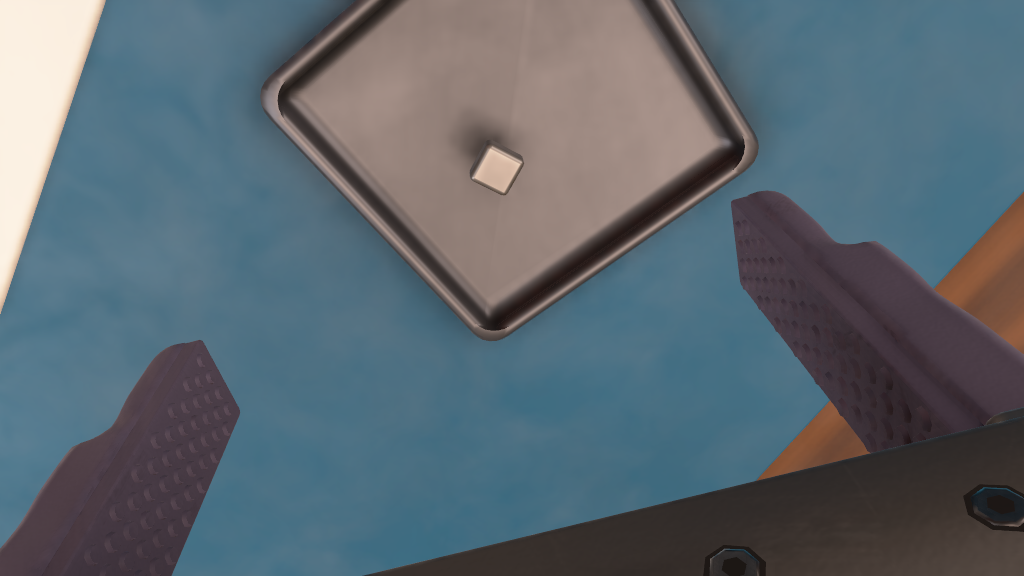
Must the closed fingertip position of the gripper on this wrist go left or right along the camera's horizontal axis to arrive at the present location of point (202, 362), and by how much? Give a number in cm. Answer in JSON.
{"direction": "left", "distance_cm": 5.5}

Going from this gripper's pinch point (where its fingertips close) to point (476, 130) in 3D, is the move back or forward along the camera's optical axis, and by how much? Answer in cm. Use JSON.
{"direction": "forward", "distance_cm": 11.1}

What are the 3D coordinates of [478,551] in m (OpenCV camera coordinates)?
(-0.003, 0.024, 0.065)

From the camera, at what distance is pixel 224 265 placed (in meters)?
0.281

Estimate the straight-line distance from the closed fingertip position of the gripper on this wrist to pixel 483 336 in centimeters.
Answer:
13.8

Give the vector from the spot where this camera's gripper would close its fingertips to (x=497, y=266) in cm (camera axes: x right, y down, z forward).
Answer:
(0.2, -1.3, 13.7)

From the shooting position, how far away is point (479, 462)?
0.336 meters

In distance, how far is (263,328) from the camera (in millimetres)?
295

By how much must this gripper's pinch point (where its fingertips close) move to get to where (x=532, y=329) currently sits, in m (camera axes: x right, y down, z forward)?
(0.017, 0.013, 0.152)

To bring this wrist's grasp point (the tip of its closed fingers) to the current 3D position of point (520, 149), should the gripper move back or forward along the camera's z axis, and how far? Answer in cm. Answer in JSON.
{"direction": "forward", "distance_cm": 11.5}

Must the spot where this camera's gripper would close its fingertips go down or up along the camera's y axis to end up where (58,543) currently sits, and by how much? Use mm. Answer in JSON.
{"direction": "down", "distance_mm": 31}

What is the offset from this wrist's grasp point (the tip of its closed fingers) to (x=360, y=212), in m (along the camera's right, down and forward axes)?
(-0.047, -0.032, 0.110)

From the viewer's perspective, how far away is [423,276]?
27.5 cm

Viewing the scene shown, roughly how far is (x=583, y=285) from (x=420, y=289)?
0.066 metres

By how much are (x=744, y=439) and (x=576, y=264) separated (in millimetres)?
129

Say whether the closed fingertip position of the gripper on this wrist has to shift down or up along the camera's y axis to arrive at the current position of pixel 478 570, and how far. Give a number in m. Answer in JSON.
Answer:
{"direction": "down", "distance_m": 0.020}

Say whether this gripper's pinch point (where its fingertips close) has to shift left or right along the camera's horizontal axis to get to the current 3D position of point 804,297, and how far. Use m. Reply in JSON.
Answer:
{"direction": "right", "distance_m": 0.055}

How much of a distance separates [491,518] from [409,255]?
15.1cm

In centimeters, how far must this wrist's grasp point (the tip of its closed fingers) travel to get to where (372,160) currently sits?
13.1

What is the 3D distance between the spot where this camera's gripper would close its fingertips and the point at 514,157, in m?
0.109
